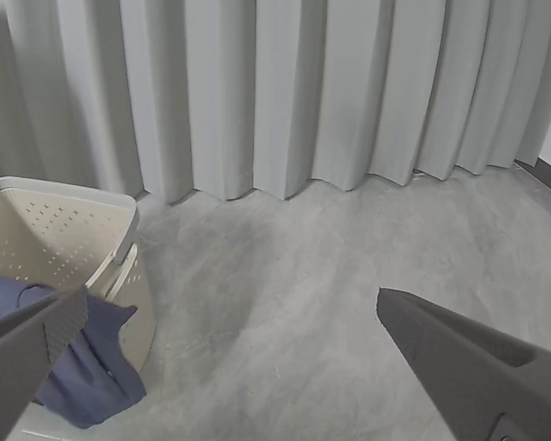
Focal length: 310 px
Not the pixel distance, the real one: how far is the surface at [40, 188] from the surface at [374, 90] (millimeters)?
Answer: Around 950 mm
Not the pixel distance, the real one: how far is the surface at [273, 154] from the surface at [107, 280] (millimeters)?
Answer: Around 706 mm
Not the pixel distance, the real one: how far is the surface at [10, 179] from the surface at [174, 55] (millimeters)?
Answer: Around 542 mm
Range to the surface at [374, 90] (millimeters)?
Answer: Around 926 mm
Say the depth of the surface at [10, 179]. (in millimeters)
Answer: Around 517 mm
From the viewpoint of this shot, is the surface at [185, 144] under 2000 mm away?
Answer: Yes
